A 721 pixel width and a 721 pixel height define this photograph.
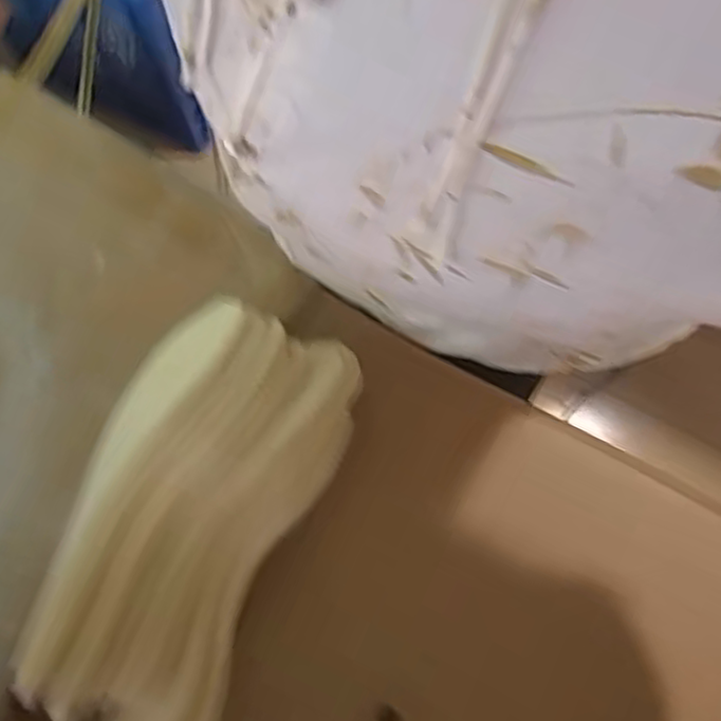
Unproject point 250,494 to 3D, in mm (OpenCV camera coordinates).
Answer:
(-72, 88, 461)

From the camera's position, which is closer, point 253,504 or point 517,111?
point 517,111

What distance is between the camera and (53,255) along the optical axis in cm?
58.6

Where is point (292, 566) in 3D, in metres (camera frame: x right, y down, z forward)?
(-0.052, 0.157, 0.534)

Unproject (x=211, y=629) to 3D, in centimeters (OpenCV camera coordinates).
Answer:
(-9.6, 17.4, 45.0)

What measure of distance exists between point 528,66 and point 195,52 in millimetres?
141

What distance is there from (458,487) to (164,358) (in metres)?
0.242

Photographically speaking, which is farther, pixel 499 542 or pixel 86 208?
pixel 86 208

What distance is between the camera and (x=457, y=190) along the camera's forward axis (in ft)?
0.836

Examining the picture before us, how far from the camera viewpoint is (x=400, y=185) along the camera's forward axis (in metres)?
0.273

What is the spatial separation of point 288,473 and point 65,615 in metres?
0.163

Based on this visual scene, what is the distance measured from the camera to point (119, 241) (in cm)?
59.9

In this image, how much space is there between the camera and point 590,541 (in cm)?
47.3

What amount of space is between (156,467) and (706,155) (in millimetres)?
368

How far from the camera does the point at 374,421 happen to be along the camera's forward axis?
557mm

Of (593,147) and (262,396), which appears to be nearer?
(593,147)

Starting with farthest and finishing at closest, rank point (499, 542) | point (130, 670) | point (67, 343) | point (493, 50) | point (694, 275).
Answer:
point (67, 343), point (499, 542), point (130, 670), point (694, 275), point (493, 50)

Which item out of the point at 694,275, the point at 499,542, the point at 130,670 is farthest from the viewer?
the point at 499,542

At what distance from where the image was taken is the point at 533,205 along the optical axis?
24.3 centimetres

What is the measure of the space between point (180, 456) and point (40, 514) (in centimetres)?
13.9

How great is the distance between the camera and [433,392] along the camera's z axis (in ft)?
1.800

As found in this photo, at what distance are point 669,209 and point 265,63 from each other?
0.500 ft

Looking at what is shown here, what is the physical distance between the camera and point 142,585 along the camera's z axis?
0.443m
